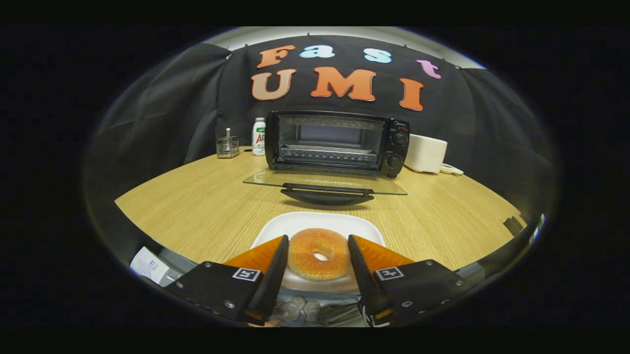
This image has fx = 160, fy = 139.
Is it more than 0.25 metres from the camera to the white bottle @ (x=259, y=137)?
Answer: yes
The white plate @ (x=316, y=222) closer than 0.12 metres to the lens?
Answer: no
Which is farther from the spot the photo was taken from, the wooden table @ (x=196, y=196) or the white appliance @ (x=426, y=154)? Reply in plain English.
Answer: The white appliance.
